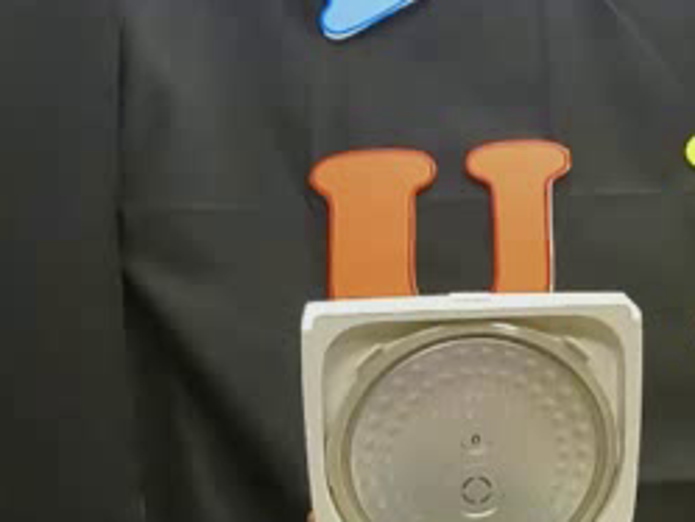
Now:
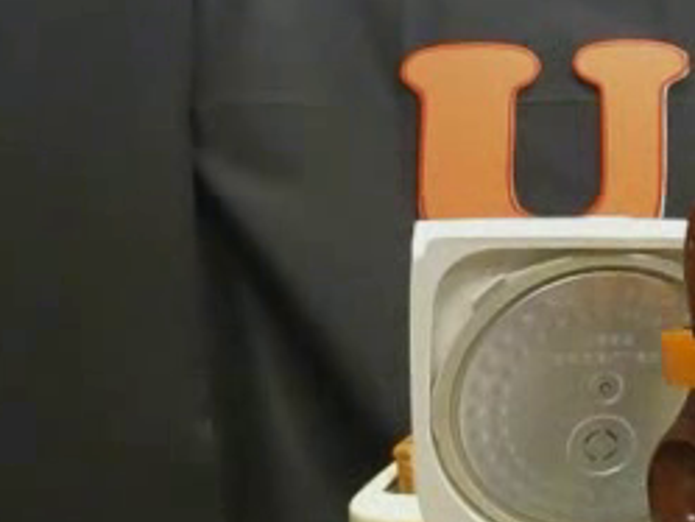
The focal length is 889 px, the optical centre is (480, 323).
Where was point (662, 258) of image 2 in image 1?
[523, 325]
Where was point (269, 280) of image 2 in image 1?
[194, 369]
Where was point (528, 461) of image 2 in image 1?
[415, 508]
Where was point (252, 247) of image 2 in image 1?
[178, 338]
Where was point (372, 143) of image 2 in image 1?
[286, 245]
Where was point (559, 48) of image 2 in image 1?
[453, 151]
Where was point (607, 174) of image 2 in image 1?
[499, 266]
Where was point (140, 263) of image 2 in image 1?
[76, 354]
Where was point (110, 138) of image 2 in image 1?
[47, 238]
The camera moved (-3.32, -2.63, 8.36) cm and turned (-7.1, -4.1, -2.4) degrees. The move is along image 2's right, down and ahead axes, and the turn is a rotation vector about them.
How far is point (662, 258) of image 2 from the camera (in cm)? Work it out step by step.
Same point in image 1: (523, 325)
Lens distortion: too large to triangulate
Depth: about 46.9 cm
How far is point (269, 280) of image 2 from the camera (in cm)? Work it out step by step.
Same point in image 1: (194, 369)
Lens distortion: too large to triangulate
Depth: about 97.1 cm
